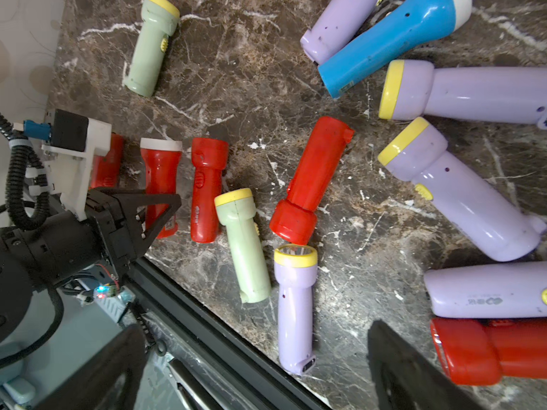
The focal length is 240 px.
Shifting the lilac flashlight at <293, 257> onto where the pale green flashlight at <160, 13> is means going, along the camera's axes, 0.163 m to the left, 0.282 m up and 0.080 m forward.
From the camera's view, relative to the blue flashlight at <434, 11>, the pale green flashlight at <160, 13> is on the left.
The pale green flashlight at <160, 13>, compared to the red flashlight at <293, 220>, appears on the left side in the image.
The way the blue flashlight at <434, 11> must go, vertically in the frame, to land at the lilac flashlight at <293, 257> is down.
In this shot, the vertical image direction of the pale green flashlight at <160, 13> with respect to the red flashlight at <293, 220> is up.
toward the pale green flashlight at <160, 13>, the camera-relative depth direction for the blue flashlight at <434, 11>: farther
